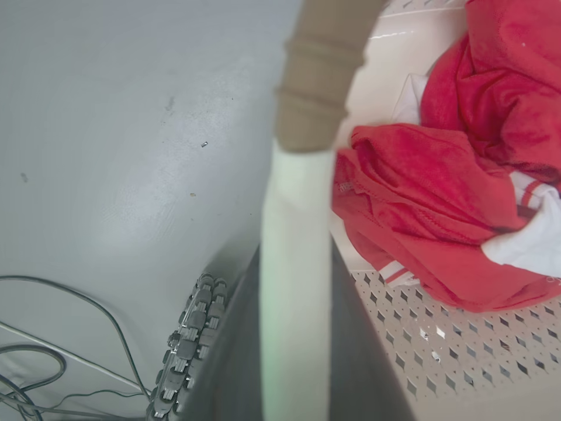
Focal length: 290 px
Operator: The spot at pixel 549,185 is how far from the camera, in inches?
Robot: about 6.2 in
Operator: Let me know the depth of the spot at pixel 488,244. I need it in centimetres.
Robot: about 16.6 cm
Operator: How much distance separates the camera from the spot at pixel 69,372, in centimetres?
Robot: about 53.6 cm
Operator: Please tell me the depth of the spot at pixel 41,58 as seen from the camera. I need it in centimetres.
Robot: about 38.5 cm
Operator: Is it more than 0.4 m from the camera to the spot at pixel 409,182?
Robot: no
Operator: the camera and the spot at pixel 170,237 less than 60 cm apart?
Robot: yes
